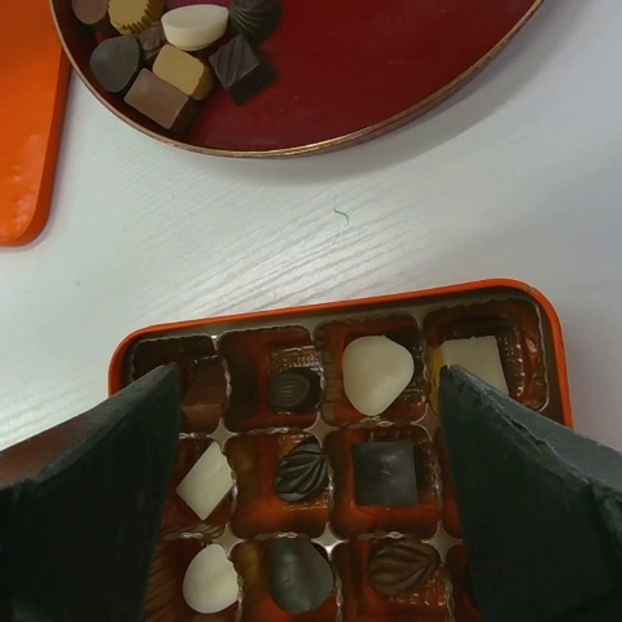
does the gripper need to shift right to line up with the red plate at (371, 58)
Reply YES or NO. YES
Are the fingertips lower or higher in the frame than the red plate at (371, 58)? lower
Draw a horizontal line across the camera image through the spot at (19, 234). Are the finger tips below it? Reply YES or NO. YES
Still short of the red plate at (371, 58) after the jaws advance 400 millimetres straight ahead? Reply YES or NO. NO
